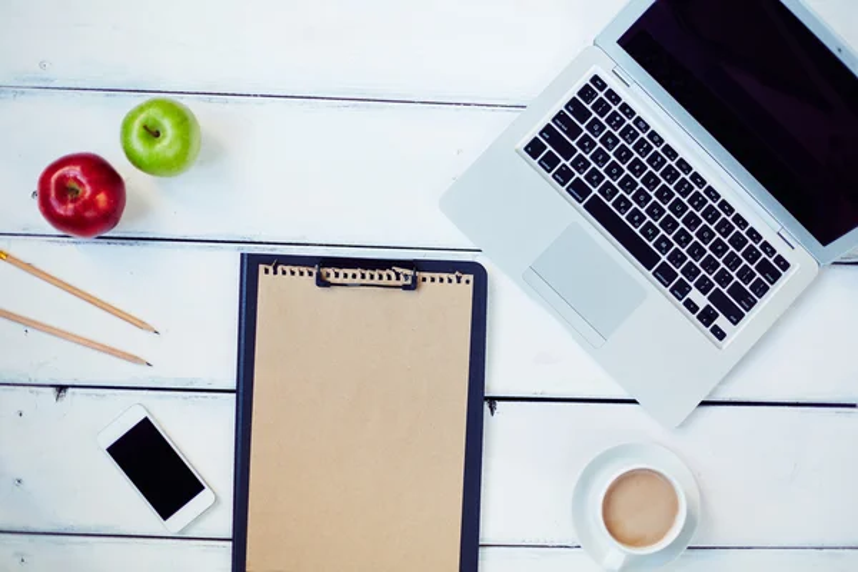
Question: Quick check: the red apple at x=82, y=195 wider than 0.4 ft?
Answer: No

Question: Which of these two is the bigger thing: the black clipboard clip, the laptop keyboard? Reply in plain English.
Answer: Out of the black clipboard clip and the laptop keyboard, the one that is bigger in person is the laptop keyboard.

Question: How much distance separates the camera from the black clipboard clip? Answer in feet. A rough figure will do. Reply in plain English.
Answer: From where the picture was taken, the black clipboard clip is about 4 ft away.

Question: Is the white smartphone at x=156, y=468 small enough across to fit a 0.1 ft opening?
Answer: No

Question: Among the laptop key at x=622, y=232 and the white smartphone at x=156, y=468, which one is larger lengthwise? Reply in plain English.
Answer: Comparing the laptop key at x=622, y=232 with the white smartphone at x=156, y=468 by longest dimension, the larger is the white smartphone.

